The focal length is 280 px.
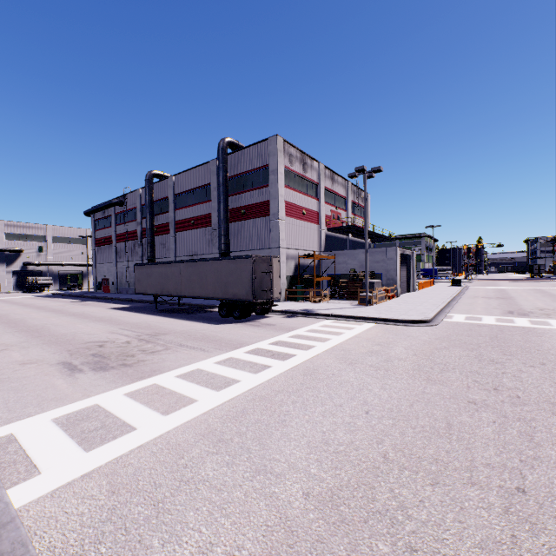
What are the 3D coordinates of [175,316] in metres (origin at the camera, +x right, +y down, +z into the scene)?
(-7.19, 2.70, 19.42)

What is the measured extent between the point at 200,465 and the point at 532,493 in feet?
14.6

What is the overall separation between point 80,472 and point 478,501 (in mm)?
5442

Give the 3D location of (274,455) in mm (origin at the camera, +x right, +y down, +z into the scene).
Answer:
(-62, 2803, 4387)

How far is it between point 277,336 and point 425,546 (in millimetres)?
9837

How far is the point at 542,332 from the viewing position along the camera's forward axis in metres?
12.3

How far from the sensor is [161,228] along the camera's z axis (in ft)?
120

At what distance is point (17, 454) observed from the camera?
4.55 m

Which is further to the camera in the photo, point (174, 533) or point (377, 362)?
point (377, 362)

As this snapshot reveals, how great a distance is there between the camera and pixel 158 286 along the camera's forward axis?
2331 centimetres

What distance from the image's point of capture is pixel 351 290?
87.5ft

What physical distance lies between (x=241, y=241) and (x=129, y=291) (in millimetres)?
24082

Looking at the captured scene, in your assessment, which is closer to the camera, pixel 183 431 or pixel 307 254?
pixel 183 431

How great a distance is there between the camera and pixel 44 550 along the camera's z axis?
2943mm

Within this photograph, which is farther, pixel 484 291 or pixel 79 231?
pixel 79 231

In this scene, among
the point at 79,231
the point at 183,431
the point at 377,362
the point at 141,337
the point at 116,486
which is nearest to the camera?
the point at 116,486

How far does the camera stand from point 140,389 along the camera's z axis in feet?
23.2

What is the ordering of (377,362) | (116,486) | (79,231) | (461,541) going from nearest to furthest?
(461,541), (116,486), (377,362), (79,231)

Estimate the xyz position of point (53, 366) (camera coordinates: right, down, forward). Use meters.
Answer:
(-7.35, 2.89, 9.10)

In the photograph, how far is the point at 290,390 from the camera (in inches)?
268

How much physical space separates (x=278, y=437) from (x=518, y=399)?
5396mm

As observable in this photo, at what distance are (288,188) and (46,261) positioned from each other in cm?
6490

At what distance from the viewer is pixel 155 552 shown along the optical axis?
289 cm
